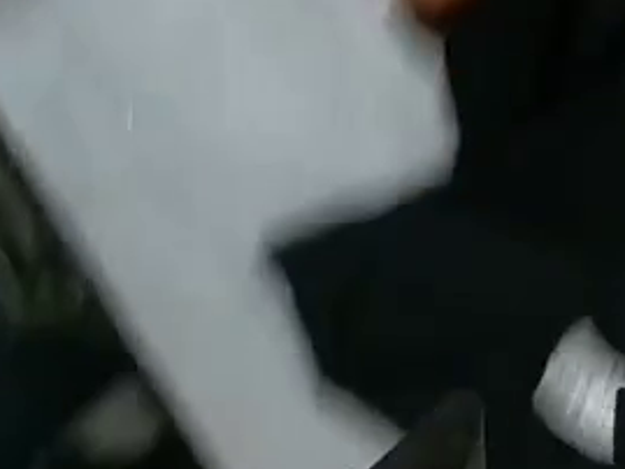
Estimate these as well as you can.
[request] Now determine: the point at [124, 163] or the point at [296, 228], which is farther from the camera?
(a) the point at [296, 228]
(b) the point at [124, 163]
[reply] (b)
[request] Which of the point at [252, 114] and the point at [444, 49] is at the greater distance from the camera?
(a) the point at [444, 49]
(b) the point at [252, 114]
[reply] (b)
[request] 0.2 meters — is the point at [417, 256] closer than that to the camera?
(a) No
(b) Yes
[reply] (a)
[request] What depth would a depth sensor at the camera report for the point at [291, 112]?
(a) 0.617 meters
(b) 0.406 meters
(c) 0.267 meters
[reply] (b)
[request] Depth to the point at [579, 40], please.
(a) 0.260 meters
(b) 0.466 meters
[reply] (a)
